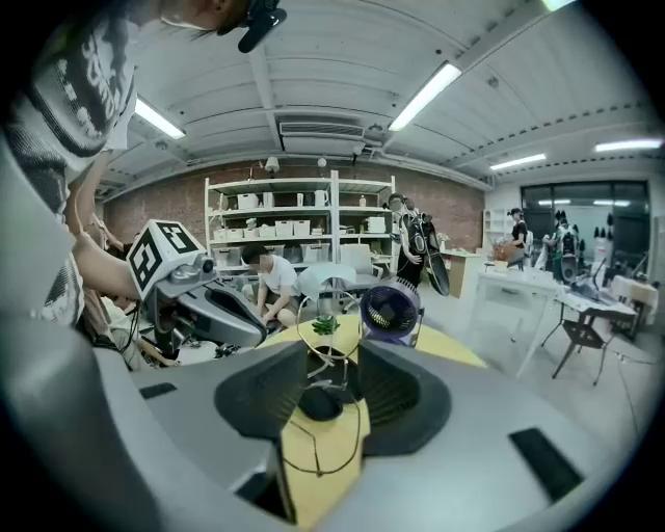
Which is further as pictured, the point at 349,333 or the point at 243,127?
the point at 243,127

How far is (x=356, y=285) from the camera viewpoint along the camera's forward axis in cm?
194.5

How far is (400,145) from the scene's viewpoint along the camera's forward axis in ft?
8.25

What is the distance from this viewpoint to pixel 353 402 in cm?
22.7

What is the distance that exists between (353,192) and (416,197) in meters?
1.45

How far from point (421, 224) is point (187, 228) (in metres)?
3.92

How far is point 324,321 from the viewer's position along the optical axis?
393 millimetres

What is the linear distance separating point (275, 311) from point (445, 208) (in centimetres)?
408.0

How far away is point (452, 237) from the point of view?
328.6cm

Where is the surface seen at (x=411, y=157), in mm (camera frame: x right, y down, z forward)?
(1796, -2384, 2904)

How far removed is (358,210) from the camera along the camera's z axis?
2.32 meters

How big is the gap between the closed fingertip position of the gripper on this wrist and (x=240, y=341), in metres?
0.11

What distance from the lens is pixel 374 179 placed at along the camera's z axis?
282.4cm

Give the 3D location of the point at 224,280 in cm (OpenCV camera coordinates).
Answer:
(-166.0, 26.1, 214.4)

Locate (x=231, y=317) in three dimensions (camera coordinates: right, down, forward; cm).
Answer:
(-11.7, 6.3, 15.8)

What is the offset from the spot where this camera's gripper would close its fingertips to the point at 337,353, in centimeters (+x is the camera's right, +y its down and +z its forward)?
(1.9, 16.5, 23.8)

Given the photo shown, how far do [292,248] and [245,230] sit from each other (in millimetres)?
773

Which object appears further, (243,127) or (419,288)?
(419,288)

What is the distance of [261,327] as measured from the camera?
6.85 inches

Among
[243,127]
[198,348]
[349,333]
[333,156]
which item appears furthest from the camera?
[333,156]

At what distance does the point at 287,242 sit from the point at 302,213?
547 mm

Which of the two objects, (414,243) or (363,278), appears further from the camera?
(363,278)

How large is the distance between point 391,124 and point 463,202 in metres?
3.14

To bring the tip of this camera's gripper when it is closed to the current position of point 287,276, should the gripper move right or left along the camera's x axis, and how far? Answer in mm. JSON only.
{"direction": "left", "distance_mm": 442}

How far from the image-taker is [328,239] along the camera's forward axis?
232.7 cm

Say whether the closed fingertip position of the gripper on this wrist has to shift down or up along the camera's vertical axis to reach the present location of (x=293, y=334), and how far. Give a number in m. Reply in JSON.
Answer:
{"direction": "down", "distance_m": 0.172}

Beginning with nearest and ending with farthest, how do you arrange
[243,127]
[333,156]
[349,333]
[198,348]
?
[349,333], [198,348], [243,127], [333,156]
